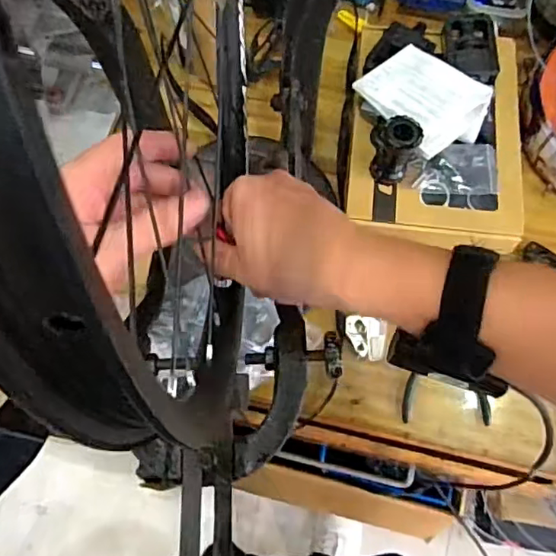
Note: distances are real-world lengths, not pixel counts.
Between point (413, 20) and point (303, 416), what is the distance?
57.5 centimetres

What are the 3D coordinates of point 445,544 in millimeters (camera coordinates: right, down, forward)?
(349, 540, 1184)

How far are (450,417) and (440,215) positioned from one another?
244 millimetres

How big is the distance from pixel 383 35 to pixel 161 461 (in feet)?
2.141

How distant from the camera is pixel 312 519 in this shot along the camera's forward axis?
1400 mm

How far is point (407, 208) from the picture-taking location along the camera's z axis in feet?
2.290

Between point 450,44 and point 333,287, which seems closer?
point 333,287

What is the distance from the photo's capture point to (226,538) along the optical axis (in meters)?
0.316

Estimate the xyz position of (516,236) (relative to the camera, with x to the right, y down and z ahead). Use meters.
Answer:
(0.302, -0.055, 0.693)

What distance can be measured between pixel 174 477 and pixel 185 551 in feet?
0.123

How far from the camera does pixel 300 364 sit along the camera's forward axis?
1.127ft

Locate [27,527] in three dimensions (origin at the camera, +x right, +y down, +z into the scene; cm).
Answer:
(-57.4, 56.7, 135.5)

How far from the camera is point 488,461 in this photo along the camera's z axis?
659mm

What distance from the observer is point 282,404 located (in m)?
0.339

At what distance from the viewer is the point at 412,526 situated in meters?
1.015

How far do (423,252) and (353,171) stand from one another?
17.67 inches

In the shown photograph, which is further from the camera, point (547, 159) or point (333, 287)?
point (547, 159)

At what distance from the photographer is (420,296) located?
282 millimetres

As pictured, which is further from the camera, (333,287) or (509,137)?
(509,137)

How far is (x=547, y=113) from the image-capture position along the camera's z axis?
2.349 feet

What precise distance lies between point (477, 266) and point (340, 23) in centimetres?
71.0
